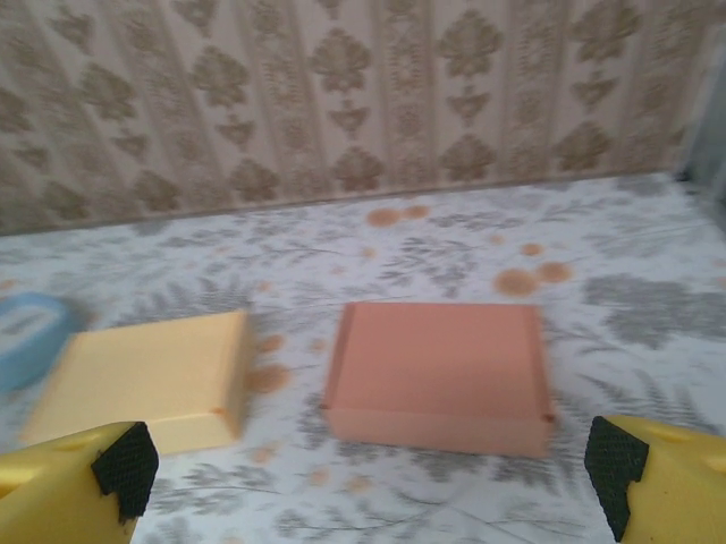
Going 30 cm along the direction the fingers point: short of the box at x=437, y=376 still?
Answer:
no
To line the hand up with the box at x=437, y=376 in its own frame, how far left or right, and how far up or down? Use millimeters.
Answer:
50 mm to the right, then 125 mm down
